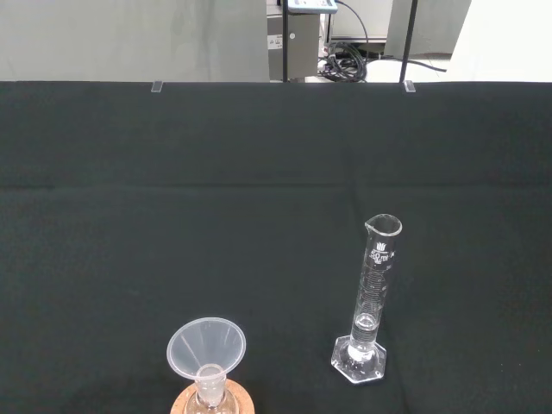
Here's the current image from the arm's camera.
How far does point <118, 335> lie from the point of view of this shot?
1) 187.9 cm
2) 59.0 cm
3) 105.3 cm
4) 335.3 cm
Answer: 2
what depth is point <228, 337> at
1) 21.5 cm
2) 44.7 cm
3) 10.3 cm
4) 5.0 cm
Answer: 2
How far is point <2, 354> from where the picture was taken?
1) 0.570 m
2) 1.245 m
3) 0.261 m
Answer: 1
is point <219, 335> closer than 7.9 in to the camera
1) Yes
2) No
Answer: 2
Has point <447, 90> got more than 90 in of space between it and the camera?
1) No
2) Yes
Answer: 1
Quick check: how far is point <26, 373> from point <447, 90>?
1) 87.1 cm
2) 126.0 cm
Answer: 1
